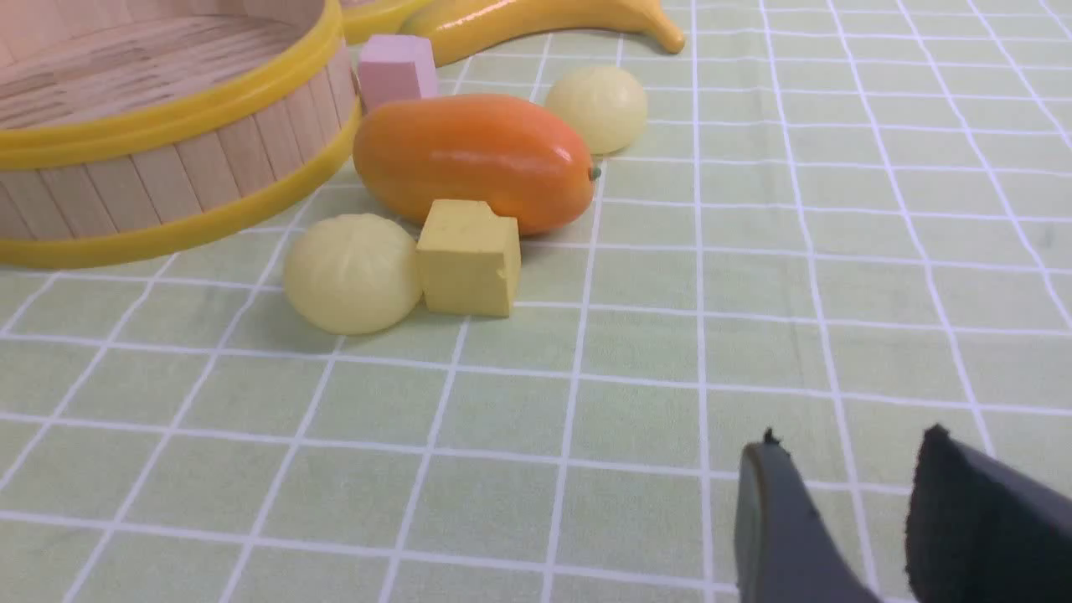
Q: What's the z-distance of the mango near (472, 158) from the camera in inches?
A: 12.2 inches.
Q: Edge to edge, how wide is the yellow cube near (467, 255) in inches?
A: 1.7 inches.
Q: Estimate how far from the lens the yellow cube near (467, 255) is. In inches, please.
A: 11.3 inches.
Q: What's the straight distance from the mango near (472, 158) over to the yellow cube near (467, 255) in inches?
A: 1.9 inches.
